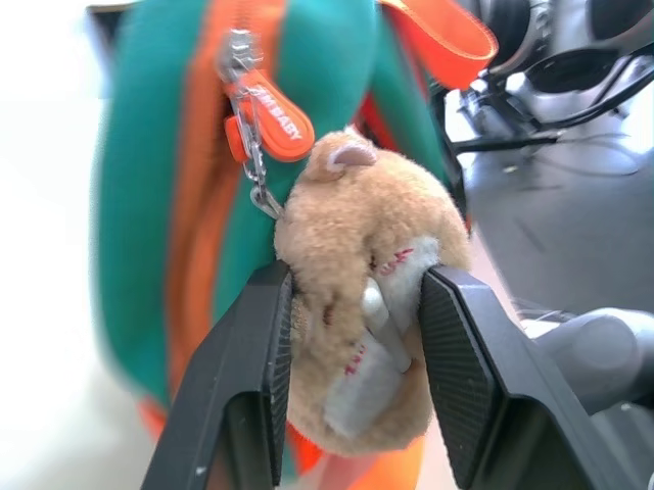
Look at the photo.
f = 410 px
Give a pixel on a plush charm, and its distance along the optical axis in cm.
x=363, y=307, 9 centimeters

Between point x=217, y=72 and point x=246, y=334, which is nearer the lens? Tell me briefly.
I'd say point x=246, y=334.

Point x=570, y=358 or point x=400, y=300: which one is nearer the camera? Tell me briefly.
Going with point x=400, y=300.

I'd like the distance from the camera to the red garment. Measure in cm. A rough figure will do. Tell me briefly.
No red garment in view, so I can't say.

